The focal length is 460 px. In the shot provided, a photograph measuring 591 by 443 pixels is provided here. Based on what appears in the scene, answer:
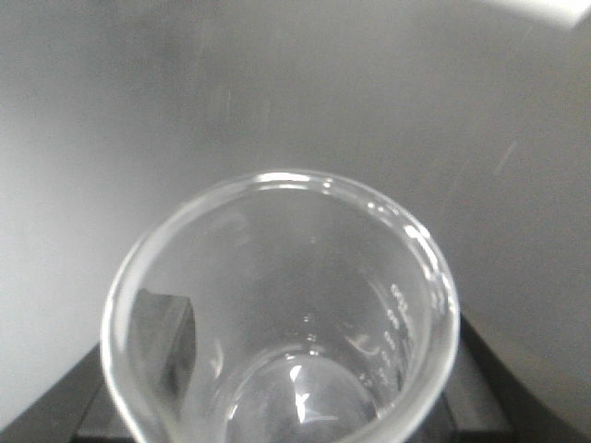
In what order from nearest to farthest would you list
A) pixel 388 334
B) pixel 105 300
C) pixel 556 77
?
pixel 388 334
pixel 105 300
pixel 556 77

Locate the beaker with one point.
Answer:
(285, 314)

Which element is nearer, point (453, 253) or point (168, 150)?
point (453, 253)

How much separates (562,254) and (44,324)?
250 millimetres

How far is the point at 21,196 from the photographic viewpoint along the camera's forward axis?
284 millimetres

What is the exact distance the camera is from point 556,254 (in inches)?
8.73

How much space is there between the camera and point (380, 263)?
10.1 cm

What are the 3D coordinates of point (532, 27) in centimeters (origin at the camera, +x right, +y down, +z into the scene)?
(16.6, -12.6, 32.2)

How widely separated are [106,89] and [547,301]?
29.0cm

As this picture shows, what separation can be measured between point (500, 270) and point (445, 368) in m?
0.162

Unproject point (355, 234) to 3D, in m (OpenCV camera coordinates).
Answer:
(0.014, 0.006, 0.103)

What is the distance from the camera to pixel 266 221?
10.8cm

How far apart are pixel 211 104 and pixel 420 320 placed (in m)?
0.242

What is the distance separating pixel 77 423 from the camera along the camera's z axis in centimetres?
7.1

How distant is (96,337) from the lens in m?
0.212

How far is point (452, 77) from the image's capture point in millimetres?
316

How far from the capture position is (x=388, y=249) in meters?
0.098

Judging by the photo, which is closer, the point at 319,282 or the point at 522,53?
the point at 319,282
